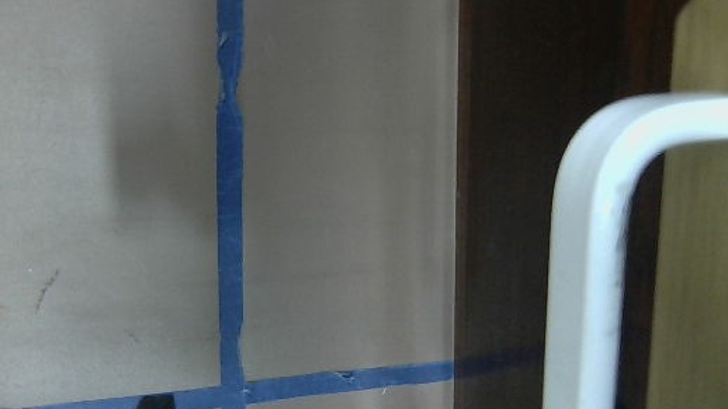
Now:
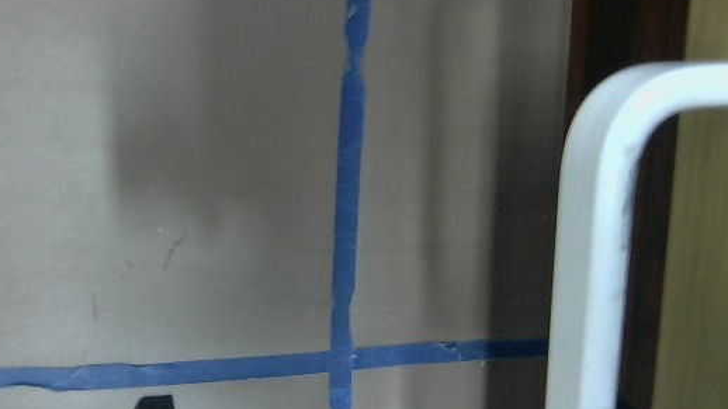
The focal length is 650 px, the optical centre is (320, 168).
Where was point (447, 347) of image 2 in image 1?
[345, 377]
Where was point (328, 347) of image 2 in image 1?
[218, 382]
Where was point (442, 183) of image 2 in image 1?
[330, 210]
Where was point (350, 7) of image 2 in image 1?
[221, 34]
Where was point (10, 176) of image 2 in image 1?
out of view
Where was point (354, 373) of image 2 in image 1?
[248, 407]
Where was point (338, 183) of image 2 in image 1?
[219, 215]
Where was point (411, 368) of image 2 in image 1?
[308, 400]
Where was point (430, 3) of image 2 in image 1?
[307, 27]
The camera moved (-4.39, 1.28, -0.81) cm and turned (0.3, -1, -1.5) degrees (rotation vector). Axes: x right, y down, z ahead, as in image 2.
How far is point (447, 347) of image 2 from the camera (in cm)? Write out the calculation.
Match in image 1: (345, 377)
Lens distortion: small
Corrected for the turn = (345, 377) rotated by (-0.3, 1, 1.5) degrees = (351, 382)
Parallax in x = 351 - 447 = -96 px
Pixels from centre = 351 - 320 = 31 px
Depth = (focal length * move right - pixels from centre * move ahead) / parallax = (650 * (-4.39) - 31 * (-0.81)) / (-96) = (-2853.5 - (-25.11)) / (-96) = -2828.39 / (-96) = 29.5 cm
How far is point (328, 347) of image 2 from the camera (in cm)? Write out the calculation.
Match in image 1: (218, 382)
Lens distortion: small
Corrected for the turn = (218, 382) rotated by (-0.3, 1, 1.5) degrees = (224, 383)
Parallax in x = 224 - 328 = -104 px
Pixels from centre = 224 - 320 = -96 px
Depth = (focal length * move right - pixels from centre * move ahead) / parallax = (650 * (-4.39) - (-96) * (-0.81)) / (-104) = (-2853.5 - 77.76) / (-104) = -2931.26 / (-104) = 28.2 cm
